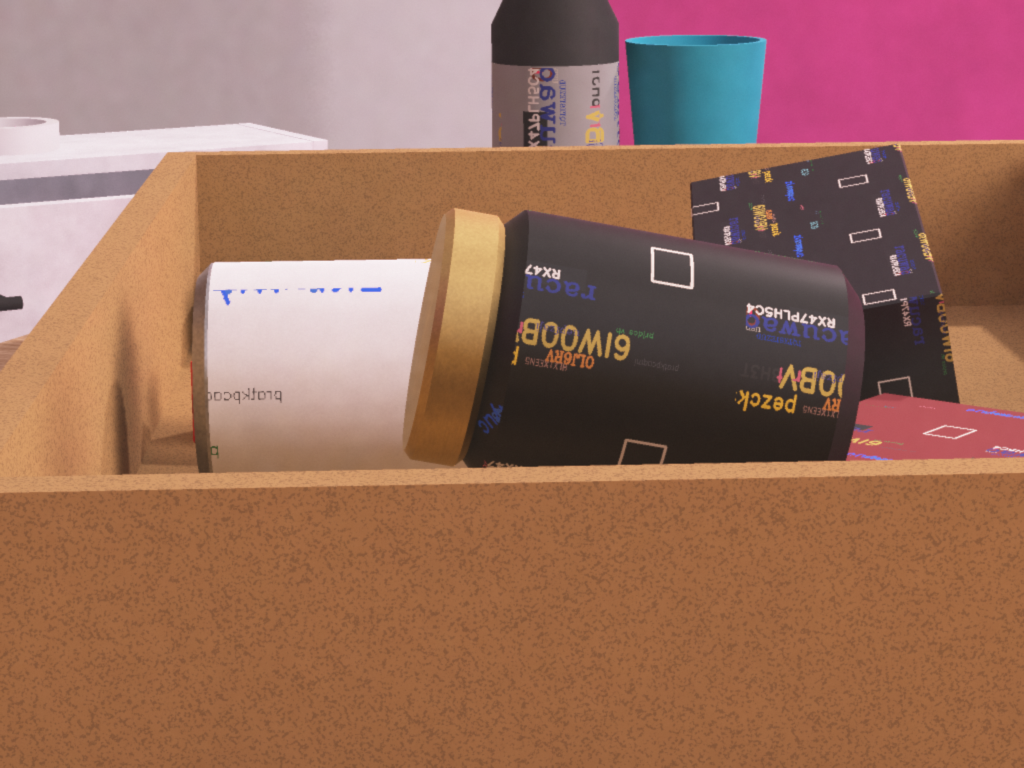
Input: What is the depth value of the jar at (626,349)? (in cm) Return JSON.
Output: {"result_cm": 61.3}
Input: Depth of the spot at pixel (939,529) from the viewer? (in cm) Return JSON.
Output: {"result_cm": 53.8}
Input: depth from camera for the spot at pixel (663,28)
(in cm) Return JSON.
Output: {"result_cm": 154.5}
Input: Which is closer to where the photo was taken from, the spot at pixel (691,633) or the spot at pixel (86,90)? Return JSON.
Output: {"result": "spot at pixel (691,633)"}
